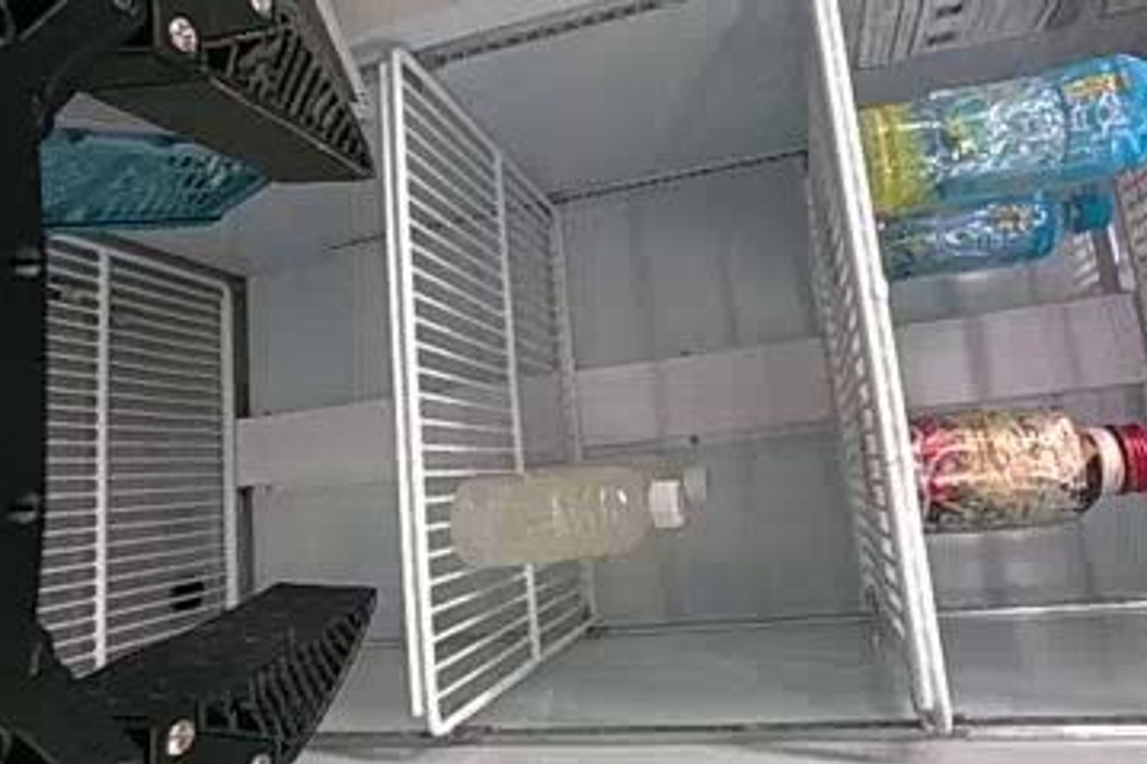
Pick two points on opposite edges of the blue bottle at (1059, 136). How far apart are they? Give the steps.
True size ≈ 6.2 cm
Endpoints: (1047, 75), (1070, 185)
Apparent size = sqrt((1070 - 1047)^2 + (185 - 75)^2) = 112 px
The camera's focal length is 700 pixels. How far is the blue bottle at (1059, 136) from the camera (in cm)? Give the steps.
Depth = focal length * true size / apparent size = 700 * 6.2 / 112 = 38.8 cm
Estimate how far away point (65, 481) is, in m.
0.704
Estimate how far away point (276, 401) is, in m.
0.891
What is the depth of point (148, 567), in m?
0.766
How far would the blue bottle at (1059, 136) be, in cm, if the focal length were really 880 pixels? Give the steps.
Depth = focal length * true size / apparent size = 880 * 6.2 / 112 = 48.7 cm
